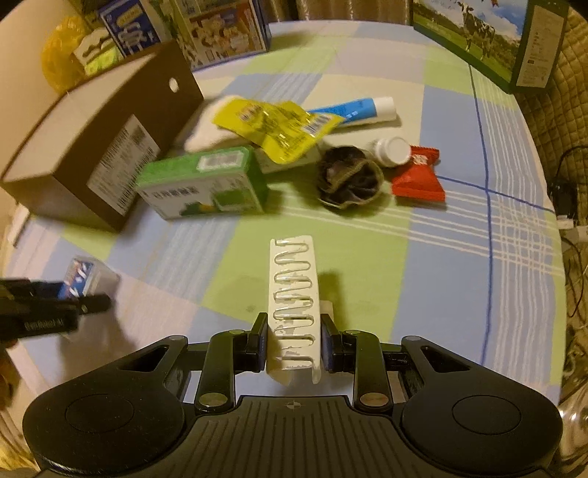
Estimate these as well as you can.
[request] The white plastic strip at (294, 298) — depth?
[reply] The camera is 13.5 cm from the white plastic strip at (294, 298).
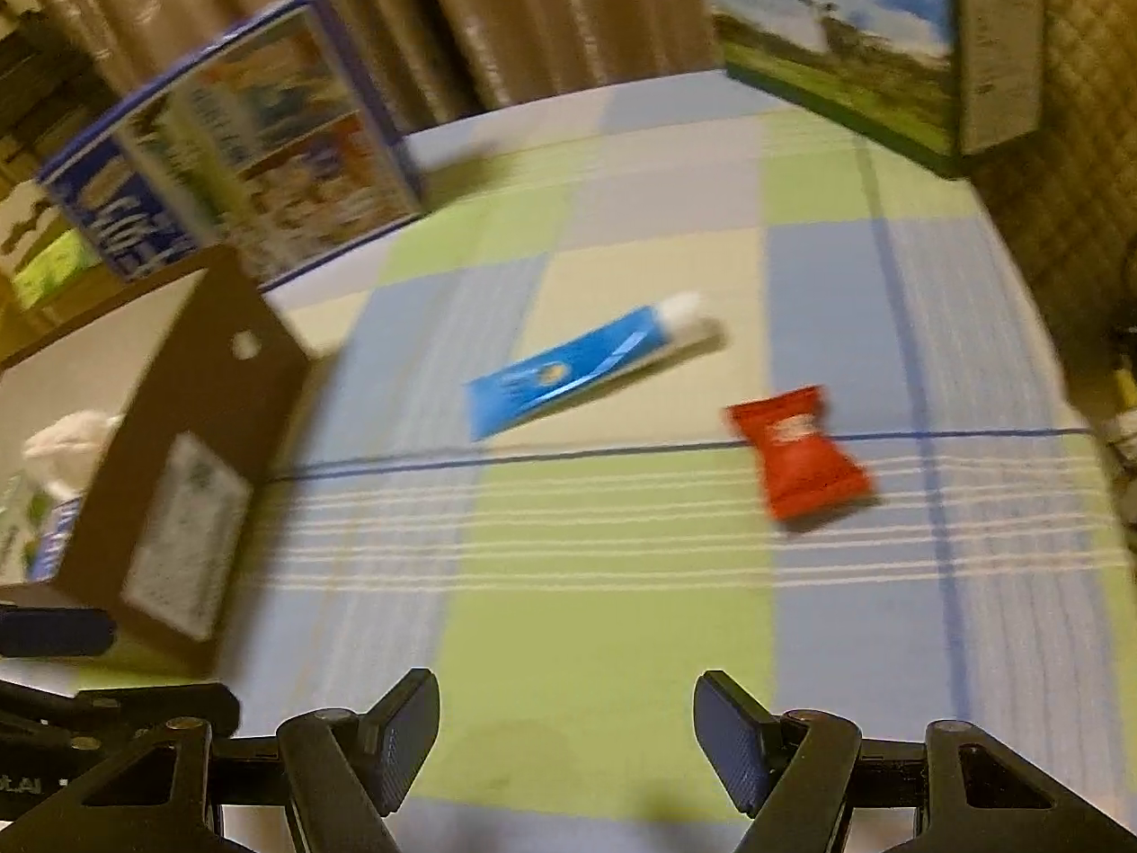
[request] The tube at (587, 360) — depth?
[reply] The camera is 35.6 cm from the tube at (587, 360).
